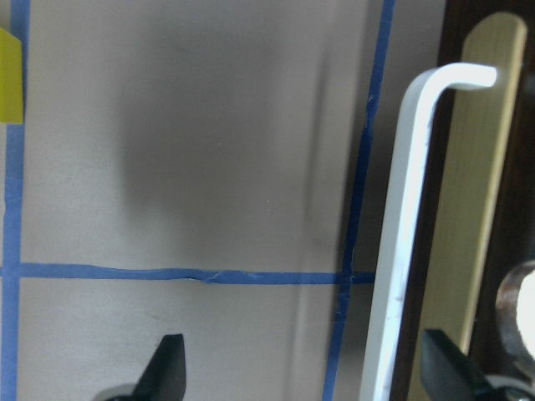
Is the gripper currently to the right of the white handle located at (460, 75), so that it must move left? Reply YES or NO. NO.
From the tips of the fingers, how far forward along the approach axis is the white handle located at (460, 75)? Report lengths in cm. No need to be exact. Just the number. 3
